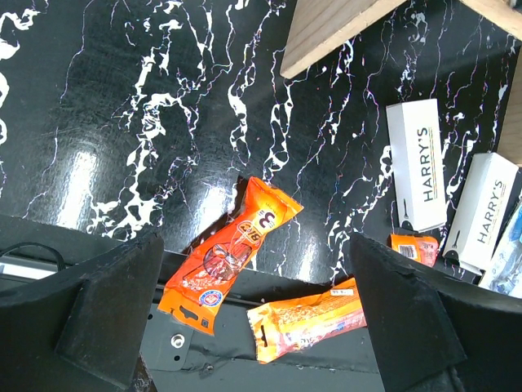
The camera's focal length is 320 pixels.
Query: So in this shot, is the orange packet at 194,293 right or left of the box at 413,130?
[1] left [2] right
Result: [1] left
Query: At a 30mm opening, is the box at 413,130 too wide for the gripper fingers?
[1] No [2] Yes
Result: [2] Yes
Query: As the frame is displayed, does the orange packet sit down or up from the box at 413,130?
[1] up [2] down
Result: [2] down
